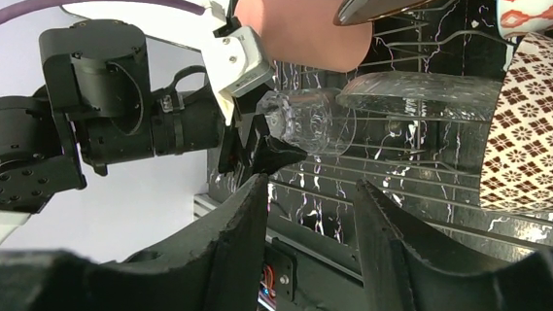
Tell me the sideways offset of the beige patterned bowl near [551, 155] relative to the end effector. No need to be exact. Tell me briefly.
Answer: Best guess: 123 millimeters to the right.
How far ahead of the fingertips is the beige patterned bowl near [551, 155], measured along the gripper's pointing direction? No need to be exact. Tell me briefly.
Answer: 33 millimeters.
